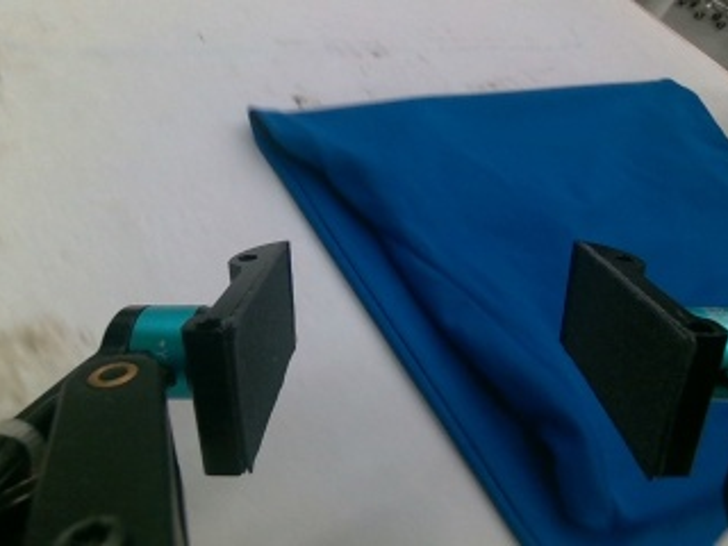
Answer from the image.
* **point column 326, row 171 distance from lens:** 19.0cm.
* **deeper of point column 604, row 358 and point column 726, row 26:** Point column 726, row 26.
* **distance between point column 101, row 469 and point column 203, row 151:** 15.8cm.
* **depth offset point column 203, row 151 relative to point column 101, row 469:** 13.9cm.
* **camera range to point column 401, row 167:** 21.1cm.
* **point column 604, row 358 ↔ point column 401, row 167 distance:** 13.7cm.
